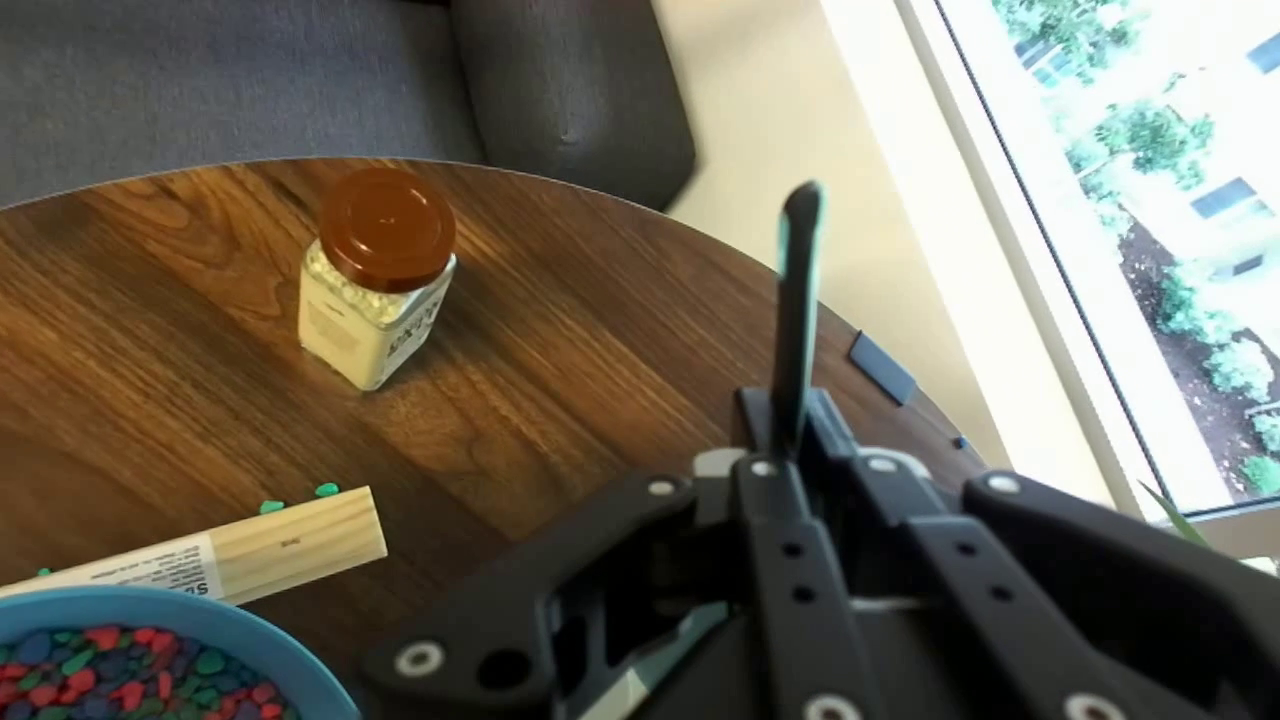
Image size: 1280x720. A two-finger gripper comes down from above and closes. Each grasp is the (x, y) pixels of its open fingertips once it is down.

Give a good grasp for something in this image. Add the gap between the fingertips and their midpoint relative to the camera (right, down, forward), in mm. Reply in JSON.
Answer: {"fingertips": [[307, 204], [454, 320]], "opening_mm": 68, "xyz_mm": [-99, -38, 277]}

